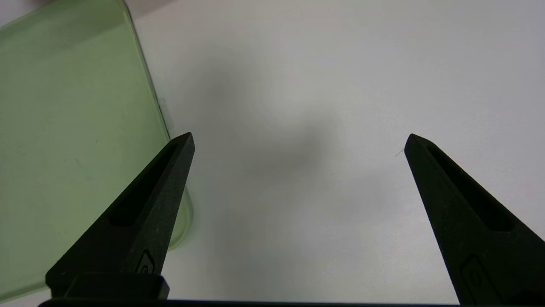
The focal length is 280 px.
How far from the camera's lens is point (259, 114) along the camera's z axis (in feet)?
0.843

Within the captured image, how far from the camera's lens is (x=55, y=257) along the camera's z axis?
11.38 inches

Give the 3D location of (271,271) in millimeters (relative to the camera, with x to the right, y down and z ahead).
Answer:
(-3, 107, 255)

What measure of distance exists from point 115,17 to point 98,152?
139 millimetres

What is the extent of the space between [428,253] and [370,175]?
0.082 m

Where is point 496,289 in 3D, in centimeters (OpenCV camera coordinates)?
(5.3, 3.2, 6.5)

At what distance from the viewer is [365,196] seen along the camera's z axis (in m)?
0.241

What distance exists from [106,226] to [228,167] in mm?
193

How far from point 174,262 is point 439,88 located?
11.40 inches

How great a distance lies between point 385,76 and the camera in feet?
0.785

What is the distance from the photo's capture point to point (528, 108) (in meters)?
0.221

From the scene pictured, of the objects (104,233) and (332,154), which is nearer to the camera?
(104,233)

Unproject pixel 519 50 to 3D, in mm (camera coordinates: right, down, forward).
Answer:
(199, -85, 223)

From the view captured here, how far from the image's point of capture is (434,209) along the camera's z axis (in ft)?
0.307

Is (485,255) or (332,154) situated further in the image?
(332,154)

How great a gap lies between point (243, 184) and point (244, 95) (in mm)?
84

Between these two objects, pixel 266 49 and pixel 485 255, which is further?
pixel 266 49

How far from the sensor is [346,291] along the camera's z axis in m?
0.244

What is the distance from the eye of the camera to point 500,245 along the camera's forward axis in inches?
2.61

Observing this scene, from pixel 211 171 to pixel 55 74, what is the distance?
20.1cm

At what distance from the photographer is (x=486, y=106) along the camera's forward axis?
0.226 metres
